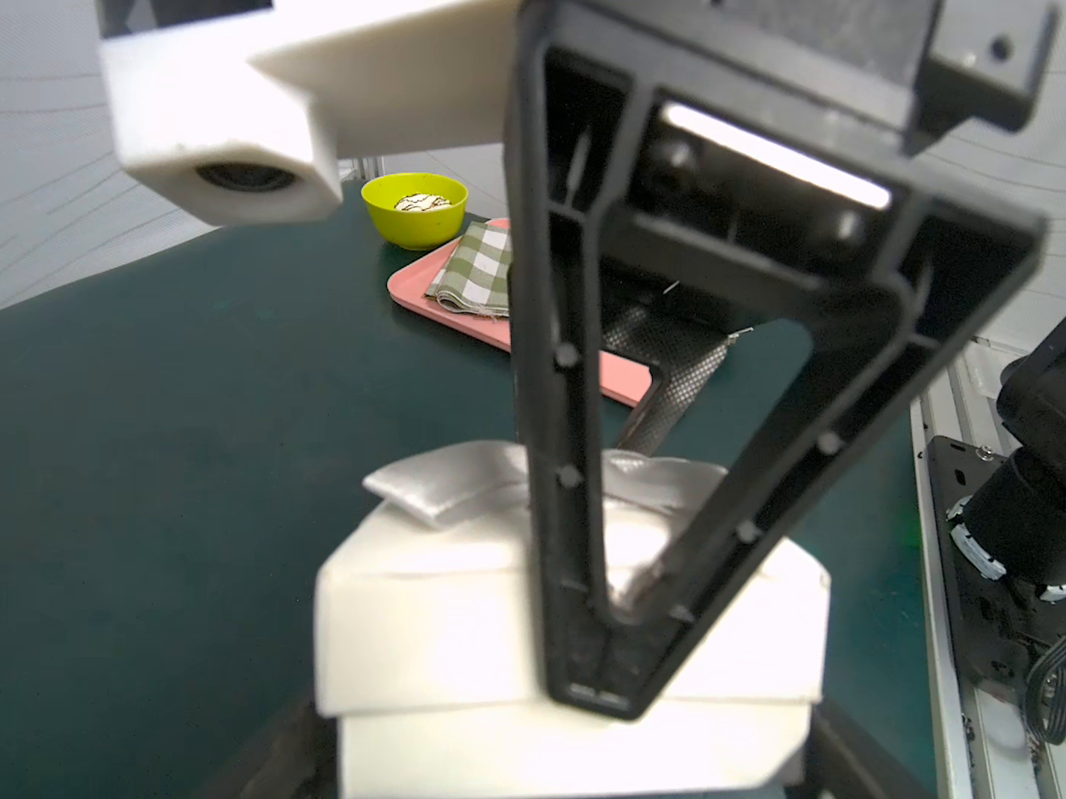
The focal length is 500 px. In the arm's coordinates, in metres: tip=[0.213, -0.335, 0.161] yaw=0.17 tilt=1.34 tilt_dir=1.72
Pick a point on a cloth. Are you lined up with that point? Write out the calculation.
Cloth: pixel (469, 284)
Going straight down, the gripper lands at: (560, 704)
Gap right in the image ≈ -0.077 m
Gap up in the image ≈ 0.413 m
Image right, in the arm's axes = (cos(yaw), sin(yaw)) = (cos(0.17), sin(0.17)) = (0.986, 0.169)
Image up, in the arm's axes = (-sin(yaw), cos(yaw)) = (-0.169, 0.986)
Move = gap right × image right + gap up × image up = -0.077 × (0.986, 0.169) + 0.413 × (-0.169, 0.986) = (-0.146, 0.394) m
New position = tip + move = (0.213, -0.335) + (-0.146, 0.394) = (0.067, 0.059) m
Distance to move = √((-0.146)² + 0.394²) = 0.420 m
Lined up (within 0.02 m)? 0.420 ≥ 0.02, so no
